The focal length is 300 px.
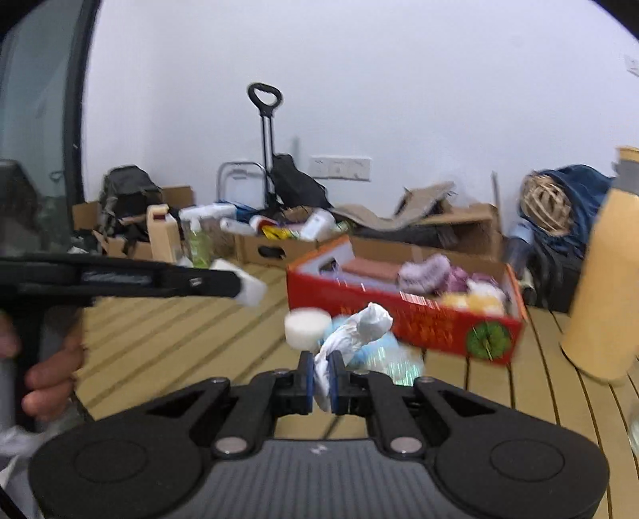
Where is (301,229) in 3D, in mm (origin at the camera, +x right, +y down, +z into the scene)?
(-41, -131, 649)

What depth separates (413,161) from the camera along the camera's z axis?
3.207 feet

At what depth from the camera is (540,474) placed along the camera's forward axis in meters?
0.036

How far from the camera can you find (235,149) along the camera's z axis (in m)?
1.270

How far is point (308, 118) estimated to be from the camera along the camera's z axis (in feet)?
3.540

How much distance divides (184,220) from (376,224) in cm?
45.3

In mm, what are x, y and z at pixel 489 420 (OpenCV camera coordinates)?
(42, 32, 60)

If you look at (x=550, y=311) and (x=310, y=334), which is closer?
(x=310, y=334)

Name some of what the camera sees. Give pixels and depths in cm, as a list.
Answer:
- table (160,343): 36.6 cm
- white foam cylinder (306,328): 35.3 cm
- red cardboard box (419,319): 34.6 cm
- crumpled white cloth (356,331): 15.0 cm
- trolley (266,160): 95.7 cm

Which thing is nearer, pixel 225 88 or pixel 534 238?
pixel 534 238

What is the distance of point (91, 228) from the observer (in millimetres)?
1356

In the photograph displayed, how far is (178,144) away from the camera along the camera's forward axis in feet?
4.563

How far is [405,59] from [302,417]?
46.09 inches

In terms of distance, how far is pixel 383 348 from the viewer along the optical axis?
0.300 meters

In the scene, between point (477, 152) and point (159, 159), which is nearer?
point (477, 152)

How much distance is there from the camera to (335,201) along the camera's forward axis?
45.95 inches

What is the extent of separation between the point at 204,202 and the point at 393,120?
1034mm

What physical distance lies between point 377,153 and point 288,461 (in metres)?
1.135
